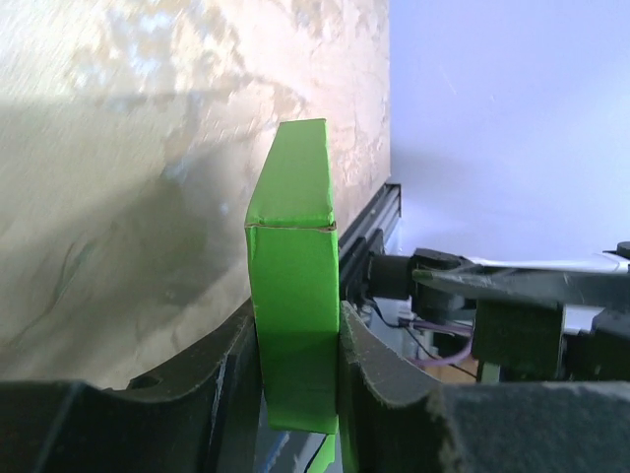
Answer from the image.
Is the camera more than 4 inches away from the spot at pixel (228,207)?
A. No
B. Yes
B
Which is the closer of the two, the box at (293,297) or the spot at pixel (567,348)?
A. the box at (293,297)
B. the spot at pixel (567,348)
A
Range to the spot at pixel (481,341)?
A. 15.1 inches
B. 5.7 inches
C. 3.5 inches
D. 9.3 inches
D
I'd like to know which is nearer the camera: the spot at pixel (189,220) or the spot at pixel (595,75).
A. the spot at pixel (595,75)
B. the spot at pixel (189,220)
B
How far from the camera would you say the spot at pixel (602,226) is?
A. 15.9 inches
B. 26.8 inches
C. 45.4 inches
B
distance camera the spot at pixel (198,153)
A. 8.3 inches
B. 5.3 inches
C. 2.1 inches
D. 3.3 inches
A
